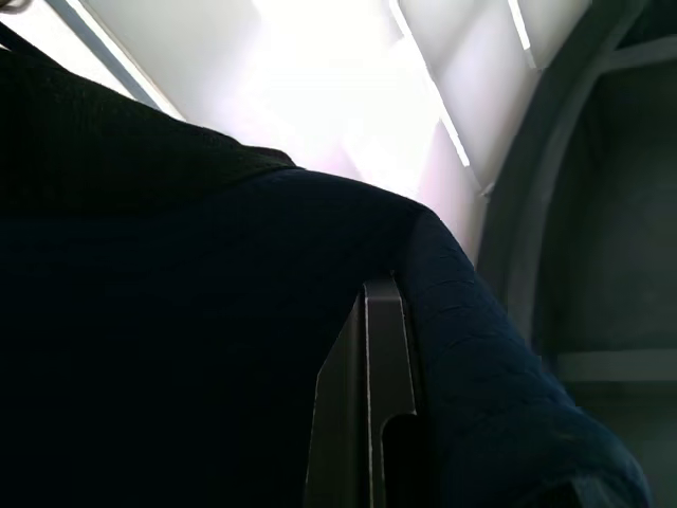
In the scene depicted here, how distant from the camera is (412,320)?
8.4 cm

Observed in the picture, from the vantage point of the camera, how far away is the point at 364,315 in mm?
78

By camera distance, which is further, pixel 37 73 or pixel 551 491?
pixel 37 73

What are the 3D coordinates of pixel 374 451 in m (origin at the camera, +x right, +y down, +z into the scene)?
(0.006, 0.029, 0.061)

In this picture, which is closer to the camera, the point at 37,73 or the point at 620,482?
the point at 620,482

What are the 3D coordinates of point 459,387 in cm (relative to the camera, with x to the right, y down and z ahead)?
(1.9, 2.0, 6.4)

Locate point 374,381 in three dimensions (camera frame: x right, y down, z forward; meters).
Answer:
(0.007, 0.021, 0.068)

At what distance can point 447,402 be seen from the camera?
0.063m

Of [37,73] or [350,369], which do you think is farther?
[37,73]

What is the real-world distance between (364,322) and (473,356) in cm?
2.0

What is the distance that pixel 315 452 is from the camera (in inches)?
2.67

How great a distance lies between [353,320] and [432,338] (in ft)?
0.048

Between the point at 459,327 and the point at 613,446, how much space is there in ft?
0.088

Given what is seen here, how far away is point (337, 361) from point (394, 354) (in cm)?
1.1

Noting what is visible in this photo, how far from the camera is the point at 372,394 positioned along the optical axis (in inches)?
2.60

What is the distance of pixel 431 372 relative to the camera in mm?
69

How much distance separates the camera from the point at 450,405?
0.063 meters

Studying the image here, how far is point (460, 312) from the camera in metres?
0.077

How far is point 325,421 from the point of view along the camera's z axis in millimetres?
69

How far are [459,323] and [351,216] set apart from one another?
54 mm
